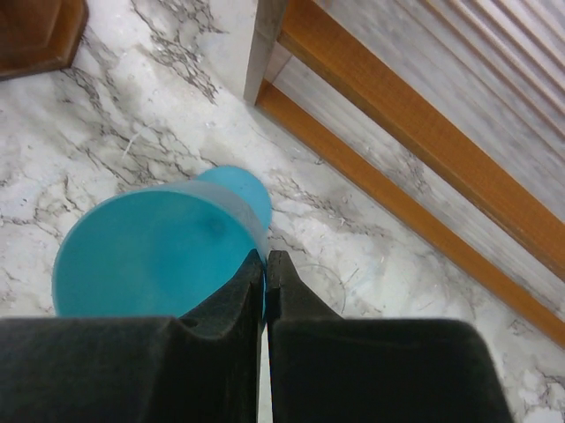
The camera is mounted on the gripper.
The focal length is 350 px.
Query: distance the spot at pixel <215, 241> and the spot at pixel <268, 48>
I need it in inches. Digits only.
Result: 4.0
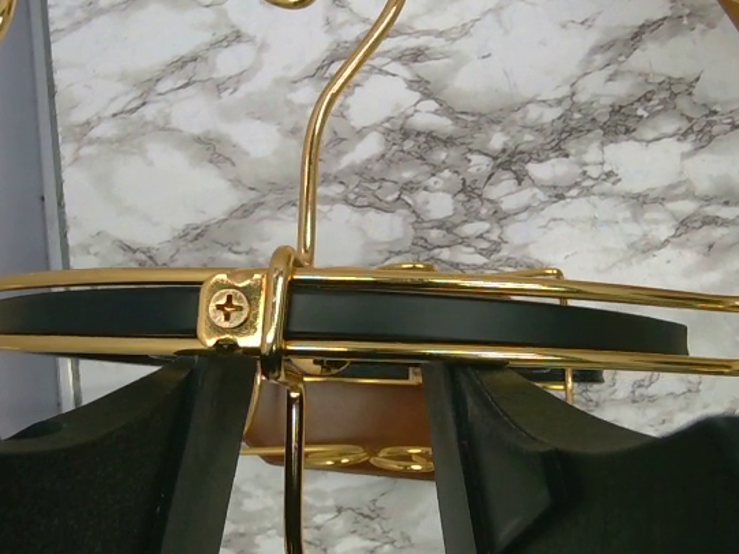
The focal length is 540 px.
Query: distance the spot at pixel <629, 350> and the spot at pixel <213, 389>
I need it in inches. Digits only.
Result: 3.4
